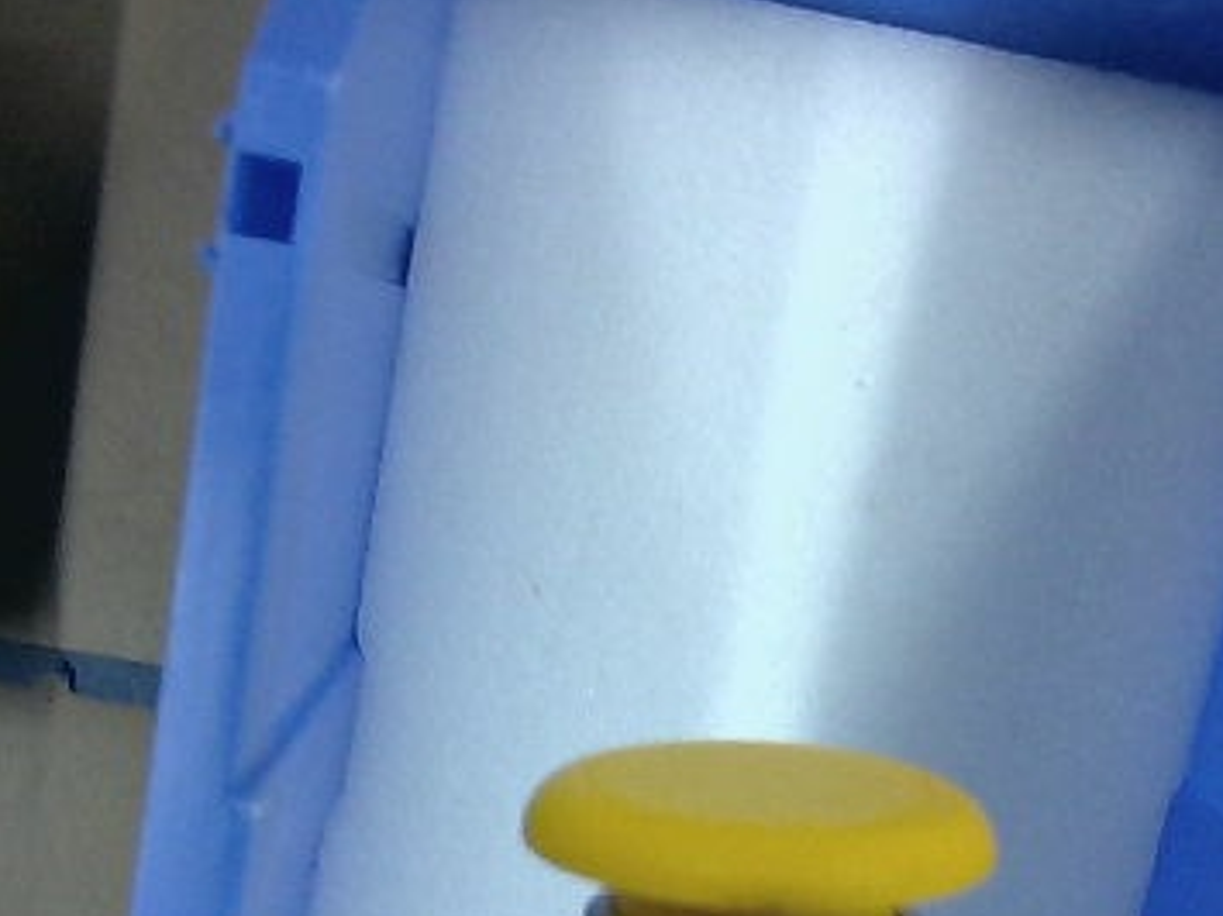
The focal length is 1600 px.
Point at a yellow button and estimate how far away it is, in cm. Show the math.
Pixel: (732, 845)
Edge pixels: (527, 839), (995, 864)
Size in pixels = sqrt((995 - 527)^2 + (864 - 839)^2) = 469 px
Actual size ≈ 4.2 cm
Distance = focal length * actual size / size in pixels = 1600 * 4.2 / 469 = 14.3 cm
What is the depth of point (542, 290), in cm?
31.0
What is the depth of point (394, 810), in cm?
33.0
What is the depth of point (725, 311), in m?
0.31
